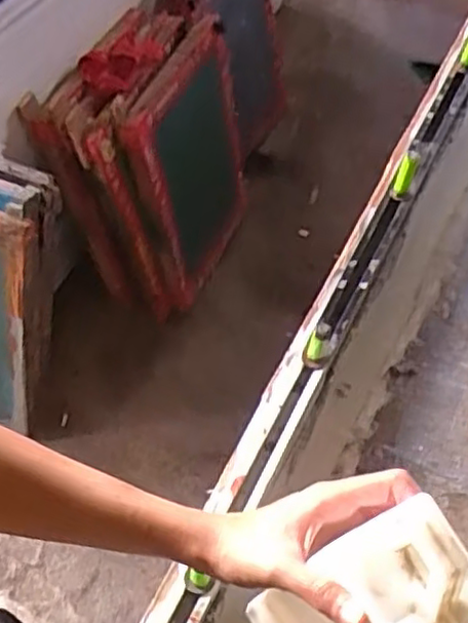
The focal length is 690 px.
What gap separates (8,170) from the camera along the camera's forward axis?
1245mm

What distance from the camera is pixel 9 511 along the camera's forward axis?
1.277 feet

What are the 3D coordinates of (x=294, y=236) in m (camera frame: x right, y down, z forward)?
(0.152, -0.180, 1.862)

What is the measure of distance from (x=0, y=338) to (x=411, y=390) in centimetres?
87.4

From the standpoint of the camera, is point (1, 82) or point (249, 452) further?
point (1, 82)

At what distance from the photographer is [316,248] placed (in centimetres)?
182.9

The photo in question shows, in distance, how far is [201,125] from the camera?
141.6 centimetres

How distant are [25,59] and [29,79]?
0.126 ft

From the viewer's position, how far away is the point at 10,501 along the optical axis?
15.24 inches

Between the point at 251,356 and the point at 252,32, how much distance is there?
77.2 cm

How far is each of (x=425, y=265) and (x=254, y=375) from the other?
0.886 metres

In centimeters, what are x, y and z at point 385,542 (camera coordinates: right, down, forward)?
(7.0, 10.5, 30.5)

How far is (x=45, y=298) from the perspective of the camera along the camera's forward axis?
1348 millimetres

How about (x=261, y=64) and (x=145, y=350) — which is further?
(x=261, y=64)

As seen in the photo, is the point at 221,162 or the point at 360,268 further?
the point at 221,162

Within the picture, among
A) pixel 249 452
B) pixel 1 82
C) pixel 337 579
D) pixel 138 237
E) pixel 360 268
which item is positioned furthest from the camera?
pixel 138 237

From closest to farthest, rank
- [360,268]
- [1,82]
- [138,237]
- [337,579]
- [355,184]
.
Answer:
[337,579] → [360,268] → [1,82] → [138,237] → [355,184]

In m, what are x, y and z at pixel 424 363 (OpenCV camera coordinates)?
(0.170, 0.050, 0.629)

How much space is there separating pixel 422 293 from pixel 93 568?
879 mm

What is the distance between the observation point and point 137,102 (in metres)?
1.318

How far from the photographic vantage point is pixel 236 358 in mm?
1561

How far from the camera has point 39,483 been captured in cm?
38.4

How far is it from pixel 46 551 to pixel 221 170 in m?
0.834
